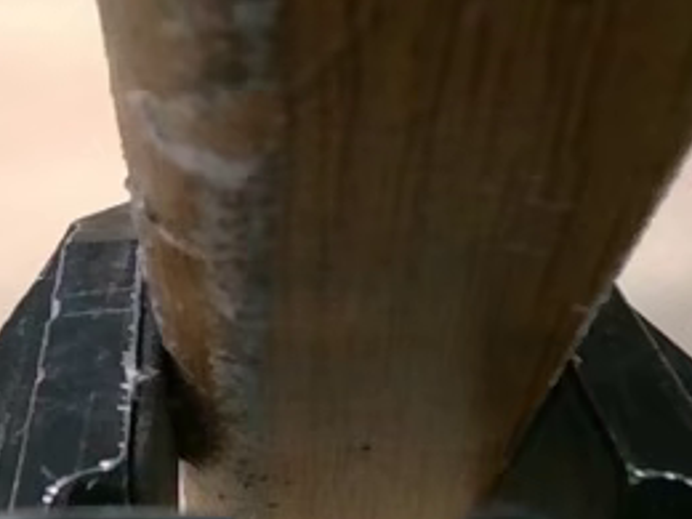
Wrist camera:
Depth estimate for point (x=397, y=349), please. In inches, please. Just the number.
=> 2.6
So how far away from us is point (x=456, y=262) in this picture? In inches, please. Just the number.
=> 2.4
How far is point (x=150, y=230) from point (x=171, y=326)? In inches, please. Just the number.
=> 0.3
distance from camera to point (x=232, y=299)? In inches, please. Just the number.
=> 2.4
